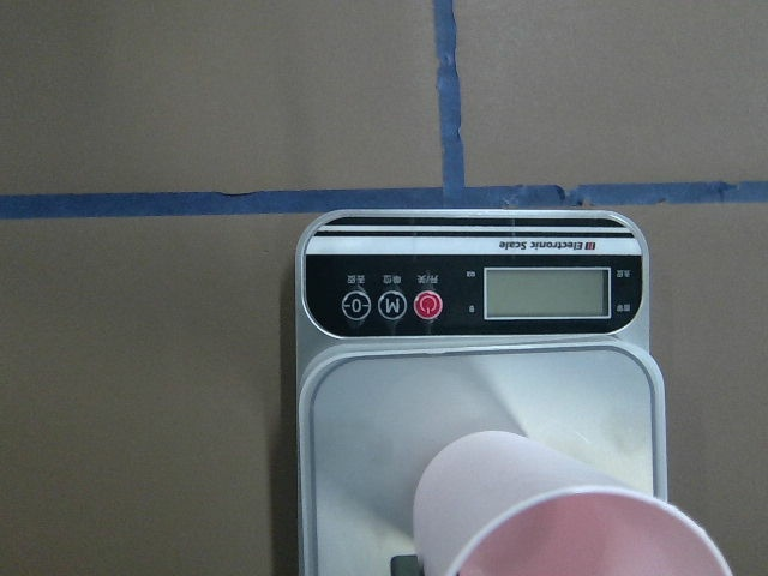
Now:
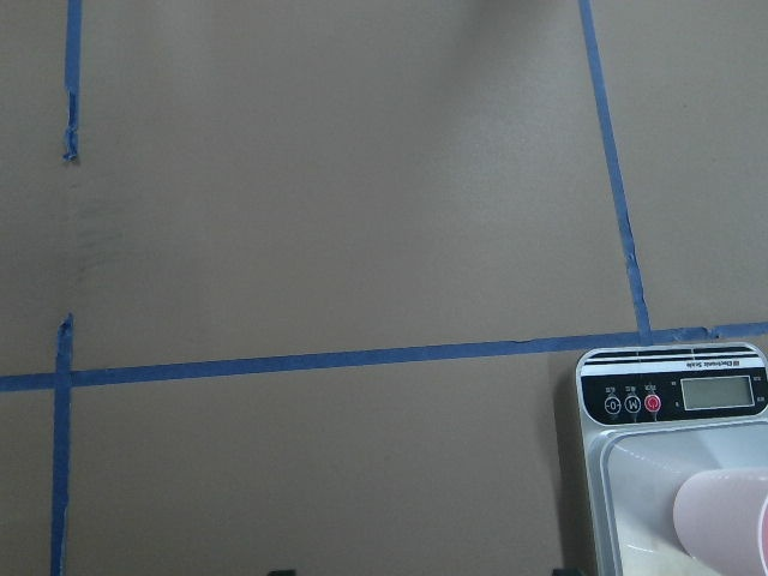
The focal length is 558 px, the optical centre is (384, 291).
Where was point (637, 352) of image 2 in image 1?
[414, 218]
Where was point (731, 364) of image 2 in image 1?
[580, 247]
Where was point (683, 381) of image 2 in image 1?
[489, 270]
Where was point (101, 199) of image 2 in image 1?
out of view
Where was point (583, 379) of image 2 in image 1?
[310, 260]
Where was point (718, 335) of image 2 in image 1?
[582, 200]
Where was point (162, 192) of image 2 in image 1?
out of view
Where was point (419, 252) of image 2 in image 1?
[64, 33]
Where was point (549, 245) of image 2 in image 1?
[300, 31]
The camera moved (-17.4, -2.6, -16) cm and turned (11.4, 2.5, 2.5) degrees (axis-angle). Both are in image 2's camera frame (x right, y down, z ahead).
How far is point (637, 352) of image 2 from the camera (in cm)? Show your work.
Match in image 1: (414, 218)
Lens distortion: small
Corrected for the turn = (414, 218) rotated by (-11.4, -2.5, -2.5) degrees = (389, 329)
Shift in x = 389 - 637 = -248 px
Pixels from centre = 389 - 384 = 5 px
Depth = (focal length * move right - pixels from centre * move ahead) / shift = (558 * (-17.4) - 5 * (-16)) / (-248) = (-9709.2 - (-80)) / (-248) = -9629.2 / (-248) = 38.8 cm
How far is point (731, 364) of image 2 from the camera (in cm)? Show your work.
Match in image 1: (580, 247)
Lens distortion: small
Corrected for the turn = (580, 247) rotated by (-11.4, -2.5, -2.5) degrees = (554, 350)
Shift in x = 554 - 731 = -177 px
Pixels from centre = 554 - 384 = 170 px
Depth = (focal length * move right - pixels from centre * move ahead) / shift = (558 * (-17.4) - 170 * (-16)) / (-177) = (-9709.2 - (-2720)) / (-177) = -6989.2 / (-177) = 39.5 cm
